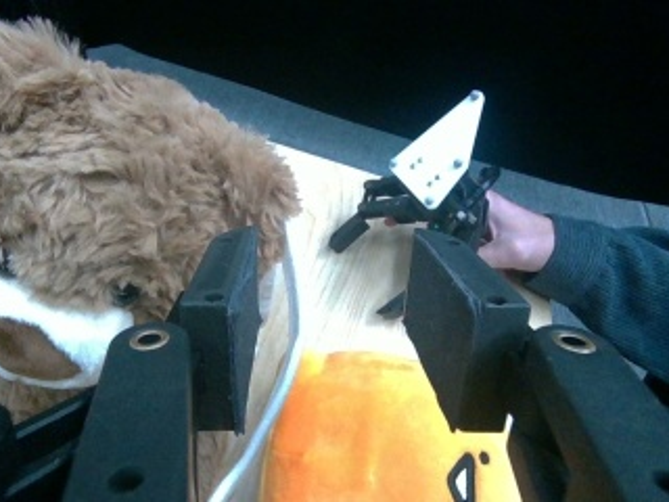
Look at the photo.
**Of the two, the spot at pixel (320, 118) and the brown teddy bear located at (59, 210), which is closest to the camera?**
the brown teddy bear located at (59, 210)

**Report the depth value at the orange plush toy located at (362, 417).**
237 mm

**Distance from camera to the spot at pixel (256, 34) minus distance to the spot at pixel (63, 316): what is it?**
1295 mm

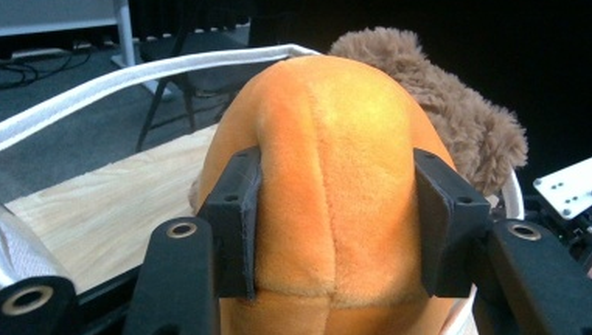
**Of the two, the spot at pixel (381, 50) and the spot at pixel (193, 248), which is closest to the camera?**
the spot at pixel (193, 248)

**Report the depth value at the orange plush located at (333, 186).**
85 mm

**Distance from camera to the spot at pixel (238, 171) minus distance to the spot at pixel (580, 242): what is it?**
-258 mm

